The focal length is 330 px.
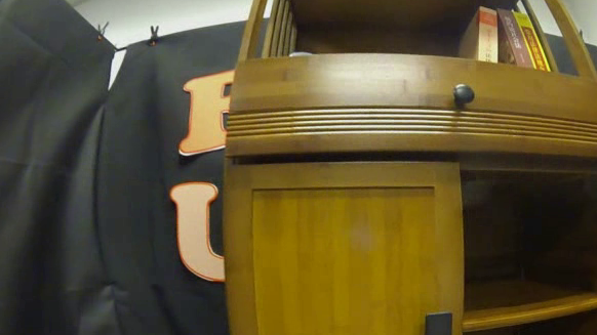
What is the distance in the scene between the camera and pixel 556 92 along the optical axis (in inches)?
14.31

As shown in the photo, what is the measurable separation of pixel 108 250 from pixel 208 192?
0.386 m

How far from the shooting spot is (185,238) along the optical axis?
3.068 feet

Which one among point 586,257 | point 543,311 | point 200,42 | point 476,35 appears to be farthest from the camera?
point 200,42

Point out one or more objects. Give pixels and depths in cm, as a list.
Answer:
- shoe cabinet [422,199]: 35.6 cm

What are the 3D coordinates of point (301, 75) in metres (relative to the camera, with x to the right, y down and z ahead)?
(0.000, -0.134, 0.406)

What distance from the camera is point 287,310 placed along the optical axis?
345 millimetres

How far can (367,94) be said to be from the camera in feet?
1.268

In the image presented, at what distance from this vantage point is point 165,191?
3.230 feet

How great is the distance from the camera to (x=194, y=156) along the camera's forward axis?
3.250 ft

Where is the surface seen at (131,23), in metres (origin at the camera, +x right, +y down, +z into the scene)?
(-0.900, -0.877, 1.407)

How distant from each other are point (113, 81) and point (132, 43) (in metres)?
0.253

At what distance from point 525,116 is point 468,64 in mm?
113

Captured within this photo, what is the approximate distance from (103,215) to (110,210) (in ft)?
0.101

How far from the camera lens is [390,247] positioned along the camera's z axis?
347 mm

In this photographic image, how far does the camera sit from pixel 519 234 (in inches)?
24.16

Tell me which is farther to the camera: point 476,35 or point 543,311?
point 476,35
